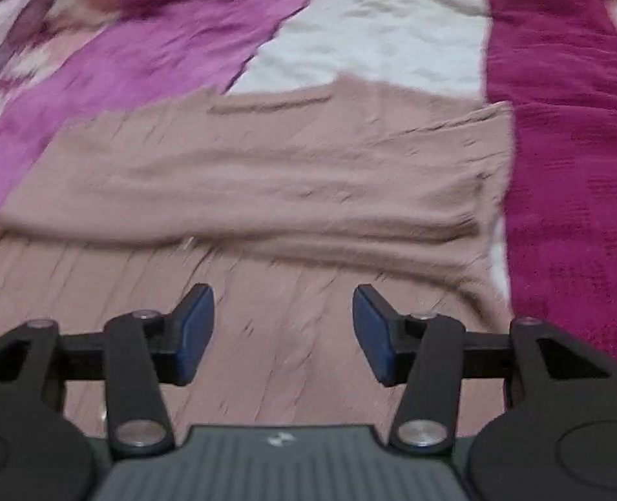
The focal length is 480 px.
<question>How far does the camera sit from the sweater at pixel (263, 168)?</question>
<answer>around 37.2 cm</answer>
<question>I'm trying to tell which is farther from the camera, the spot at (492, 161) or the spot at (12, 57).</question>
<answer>the spot at (12, 57)</answer>
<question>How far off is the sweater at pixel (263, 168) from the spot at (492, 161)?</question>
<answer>around 17.7 cm</answer>
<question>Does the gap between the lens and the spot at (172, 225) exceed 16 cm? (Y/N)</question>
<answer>Y</answer>
